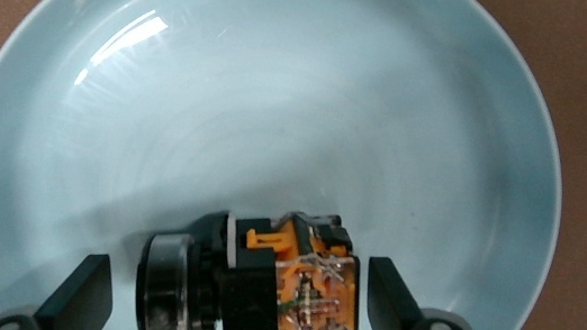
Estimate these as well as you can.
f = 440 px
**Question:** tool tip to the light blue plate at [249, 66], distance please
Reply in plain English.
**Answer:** Distance from the claw tips to the light blue plate at [249, 66] is estimated at 8 cm.

